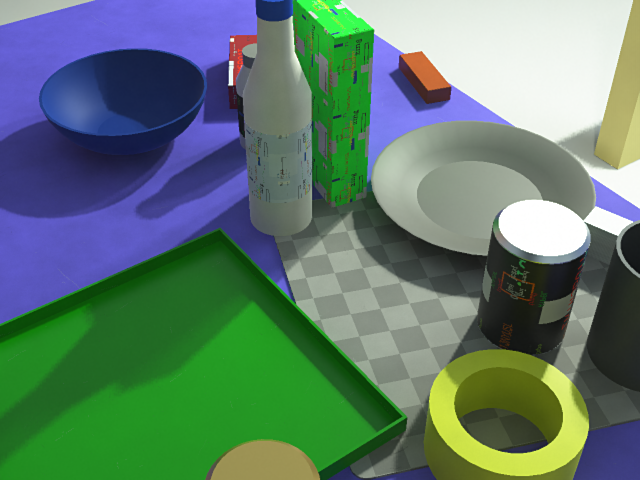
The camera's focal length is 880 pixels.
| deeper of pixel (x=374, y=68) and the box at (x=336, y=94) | pixel (x=374, y=68) |
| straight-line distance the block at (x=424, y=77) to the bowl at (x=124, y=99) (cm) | 34.6 |
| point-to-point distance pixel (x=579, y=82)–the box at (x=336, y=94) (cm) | 222.8 |
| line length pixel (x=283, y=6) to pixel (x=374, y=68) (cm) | 38.9 |
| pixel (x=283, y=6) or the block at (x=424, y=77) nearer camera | pixel (x=283, y=6) |
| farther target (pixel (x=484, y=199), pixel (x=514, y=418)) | pixel (x=484, y=199) |
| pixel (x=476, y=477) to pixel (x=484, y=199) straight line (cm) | 34.7 |
